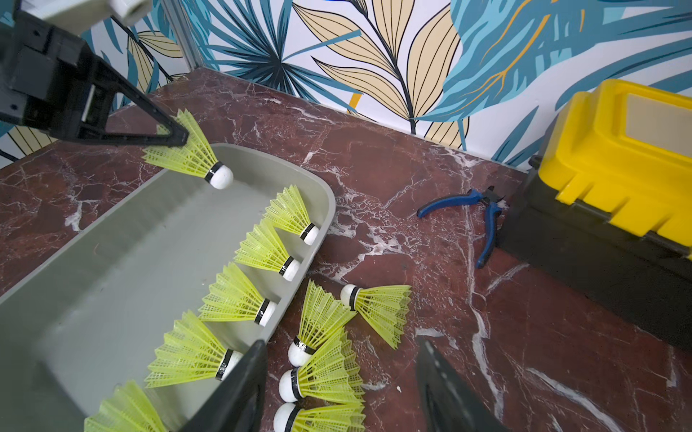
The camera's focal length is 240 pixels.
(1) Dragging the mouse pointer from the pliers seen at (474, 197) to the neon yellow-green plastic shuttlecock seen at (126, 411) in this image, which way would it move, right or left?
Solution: left
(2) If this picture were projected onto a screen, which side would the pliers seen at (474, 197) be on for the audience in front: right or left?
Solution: right
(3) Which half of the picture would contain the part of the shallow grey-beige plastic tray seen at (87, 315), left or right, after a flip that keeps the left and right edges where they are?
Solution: left
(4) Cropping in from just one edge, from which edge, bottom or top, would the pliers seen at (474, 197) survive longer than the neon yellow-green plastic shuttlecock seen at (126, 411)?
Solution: bottom
